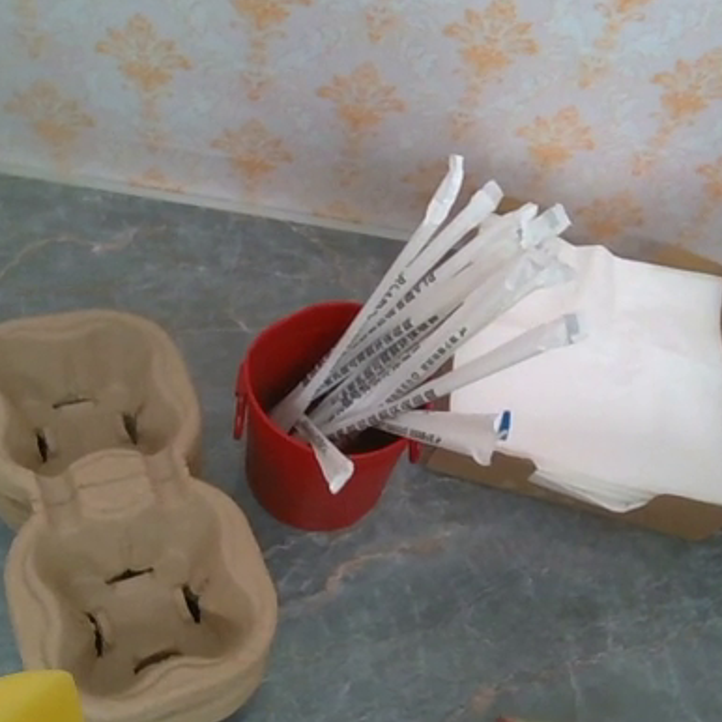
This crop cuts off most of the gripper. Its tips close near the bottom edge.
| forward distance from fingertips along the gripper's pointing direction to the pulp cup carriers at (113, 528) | 21 centimeters |
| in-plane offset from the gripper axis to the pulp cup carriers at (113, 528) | left 14 centimeters, down 11 centimeters |
